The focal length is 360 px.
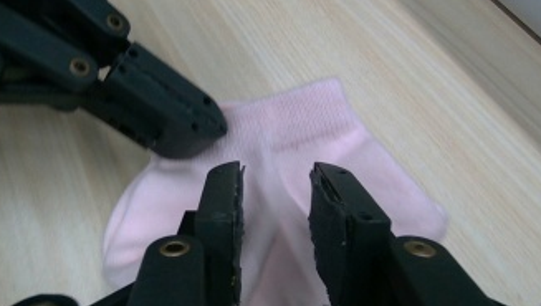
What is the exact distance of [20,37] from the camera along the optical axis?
0.086m

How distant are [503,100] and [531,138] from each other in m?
0.020

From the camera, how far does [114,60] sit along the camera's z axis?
4.07 inches

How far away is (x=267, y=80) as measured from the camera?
162mm

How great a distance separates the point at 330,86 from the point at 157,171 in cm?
7.8

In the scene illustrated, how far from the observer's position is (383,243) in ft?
0.232

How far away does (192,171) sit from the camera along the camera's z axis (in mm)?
115

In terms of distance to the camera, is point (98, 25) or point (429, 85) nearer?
point (98, 25)

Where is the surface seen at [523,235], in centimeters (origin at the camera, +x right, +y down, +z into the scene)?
(9.4, 3.1, 13.8)

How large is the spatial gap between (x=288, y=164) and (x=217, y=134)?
0.025 m

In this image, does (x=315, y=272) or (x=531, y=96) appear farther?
(x=531, y=96)

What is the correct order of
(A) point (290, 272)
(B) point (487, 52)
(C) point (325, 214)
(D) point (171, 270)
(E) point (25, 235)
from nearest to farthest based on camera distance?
(D) point (171, 270) < (C) point (325, 214) < (A) point (290, 272) < (E) point (25, 235) < (B) point (487, 52)

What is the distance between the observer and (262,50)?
169 mm

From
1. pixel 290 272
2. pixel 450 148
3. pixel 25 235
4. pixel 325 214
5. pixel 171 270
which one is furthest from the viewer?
pixel 450 148

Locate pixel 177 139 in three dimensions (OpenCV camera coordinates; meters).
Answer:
(-0.030, -0.004, 0.113)

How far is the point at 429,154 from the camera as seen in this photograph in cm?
15.1

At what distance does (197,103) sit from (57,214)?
0.071 m

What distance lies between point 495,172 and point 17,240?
18.6 centimetres

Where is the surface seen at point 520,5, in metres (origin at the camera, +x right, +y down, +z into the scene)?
(0.117, -0.069, 0.180)

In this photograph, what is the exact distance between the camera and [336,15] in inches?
7.15

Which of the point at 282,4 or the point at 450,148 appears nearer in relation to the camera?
the point at 450,148

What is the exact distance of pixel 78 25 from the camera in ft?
0.346
